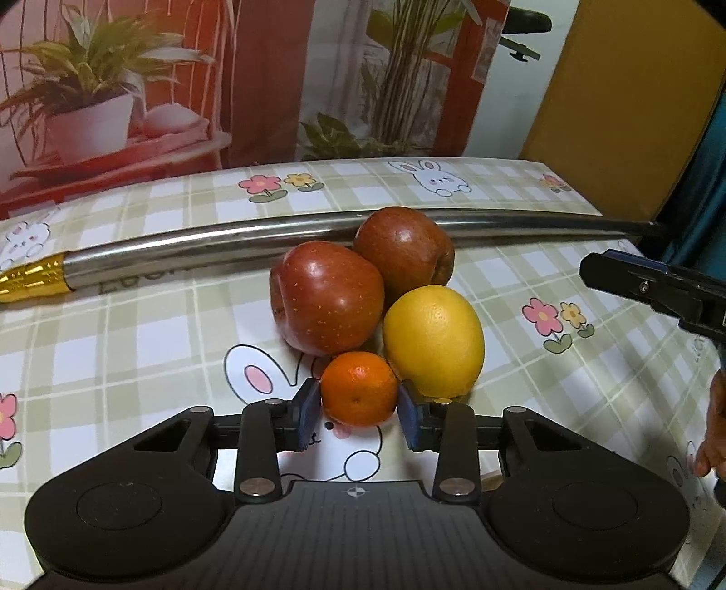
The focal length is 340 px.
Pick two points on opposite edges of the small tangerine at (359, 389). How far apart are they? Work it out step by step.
Physical size: about 3.4 cm
Endpoints: (359, 351), (359, 427)
Apparent size = 427 - 351 = 76 px
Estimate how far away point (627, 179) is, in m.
0.42
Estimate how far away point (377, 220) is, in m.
0.19
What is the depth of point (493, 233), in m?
0.28
